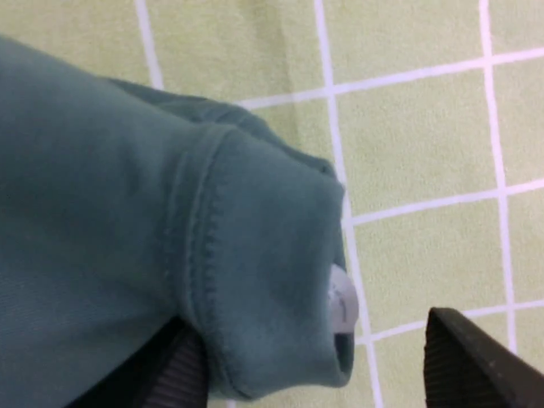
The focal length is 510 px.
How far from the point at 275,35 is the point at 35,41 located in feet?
0.20

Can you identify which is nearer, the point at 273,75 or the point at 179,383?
the point at 179,383

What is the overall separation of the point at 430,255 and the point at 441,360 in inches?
2.43

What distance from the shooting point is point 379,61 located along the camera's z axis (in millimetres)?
145

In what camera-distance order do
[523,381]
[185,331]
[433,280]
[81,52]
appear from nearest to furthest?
[523,381], [185,331], [81,52], [433,280]

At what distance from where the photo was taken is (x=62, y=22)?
0.447 ft

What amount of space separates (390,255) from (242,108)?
6.5cm

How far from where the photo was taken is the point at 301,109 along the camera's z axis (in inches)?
5.75

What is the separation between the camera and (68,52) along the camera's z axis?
0.454 feet

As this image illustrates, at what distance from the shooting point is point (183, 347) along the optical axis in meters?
0.10

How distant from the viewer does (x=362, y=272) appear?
16.0cm

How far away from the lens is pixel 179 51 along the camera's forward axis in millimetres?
140

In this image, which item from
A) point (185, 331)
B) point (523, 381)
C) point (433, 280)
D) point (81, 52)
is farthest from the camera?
point (433, 280)

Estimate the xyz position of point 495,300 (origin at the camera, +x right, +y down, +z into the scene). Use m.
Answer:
(0.074, 0.032, 0.166)

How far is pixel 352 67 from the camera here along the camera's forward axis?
0.474ft

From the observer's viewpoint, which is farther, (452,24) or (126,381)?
(452,24)

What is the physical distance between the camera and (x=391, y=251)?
0.521ft

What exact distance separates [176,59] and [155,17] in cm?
1.1

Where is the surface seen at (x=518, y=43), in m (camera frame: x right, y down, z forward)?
(0.071, -0.046, 0.146)

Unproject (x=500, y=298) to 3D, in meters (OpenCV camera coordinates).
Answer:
(0.075, 0.031, 0.166)

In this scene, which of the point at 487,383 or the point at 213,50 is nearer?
the point at 487,383

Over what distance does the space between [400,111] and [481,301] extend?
6.9 centimetres
